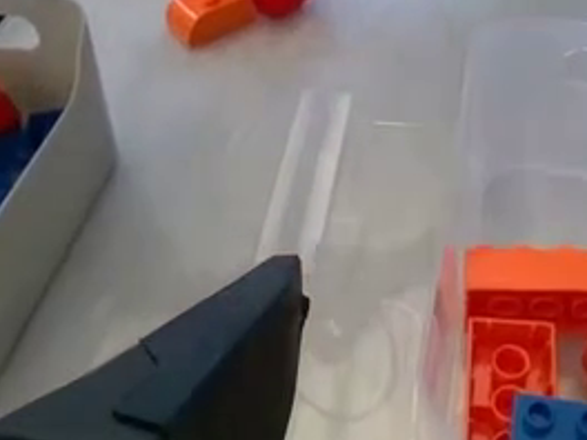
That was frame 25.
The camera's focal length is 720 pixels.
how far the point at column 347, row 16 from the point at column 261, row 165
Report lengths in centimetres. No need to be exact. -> 14 cm.
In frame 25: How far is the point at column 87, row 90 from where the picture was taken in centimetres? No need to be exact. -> 34 cm.
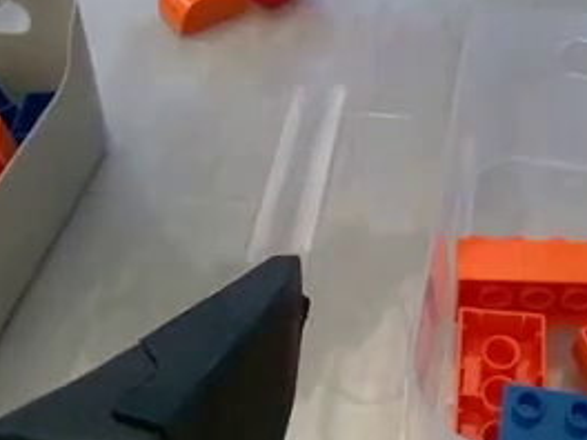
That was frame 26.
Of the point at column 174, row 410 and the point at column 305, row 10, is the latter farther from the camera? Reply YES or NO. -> YES.
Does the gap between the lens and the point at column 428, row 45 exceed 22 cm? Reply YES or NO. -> YES.
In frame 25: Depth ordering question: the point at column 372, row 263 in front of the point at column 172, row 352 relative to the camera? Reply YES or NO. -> NO.
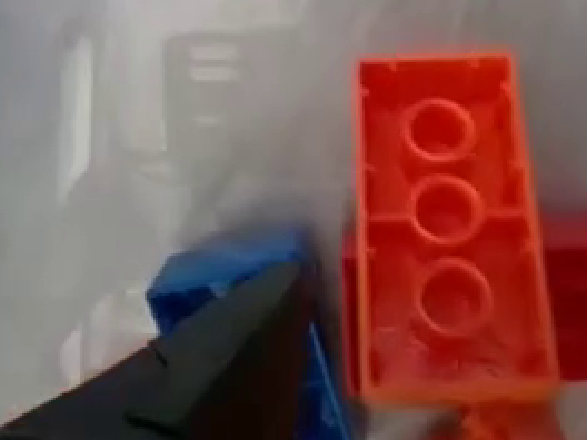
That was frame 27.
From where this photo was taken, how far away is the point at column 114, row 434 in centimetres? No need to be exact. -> 6 cm.
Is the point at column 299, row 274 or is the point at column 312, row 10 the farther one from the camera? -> The point at column 312, row 10.
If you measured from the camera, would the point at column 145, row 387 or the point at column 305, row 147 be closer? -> The point at column 145, row 387.
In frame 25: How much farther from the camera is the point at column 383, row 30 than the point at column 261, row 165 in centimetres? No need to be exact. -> 6 cm.
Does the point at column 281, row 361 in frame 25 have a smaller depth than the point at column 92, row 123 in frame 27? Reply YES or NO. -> YES.
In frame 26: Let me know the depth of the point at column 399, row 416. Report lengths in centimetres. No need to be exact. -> 27 cm.
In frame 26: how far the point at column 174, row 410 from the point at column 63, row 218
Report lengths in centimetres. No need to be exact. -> 30 cm.
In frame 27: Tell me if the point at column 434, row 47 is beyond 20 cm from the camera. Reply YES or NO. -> NO.
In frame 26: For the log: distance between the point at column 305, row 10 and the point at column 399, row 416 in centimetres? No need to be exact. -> 27 cm.
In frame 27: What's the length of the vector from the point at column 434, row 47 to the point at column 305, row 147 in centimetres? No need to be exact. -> 4 cm.
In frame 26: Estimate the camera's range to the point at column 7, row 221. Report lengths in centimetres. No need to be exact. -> 30 cm.
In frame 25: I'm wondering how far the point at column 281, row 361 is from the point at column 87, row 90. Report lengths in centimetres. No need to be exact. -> 27 cm.
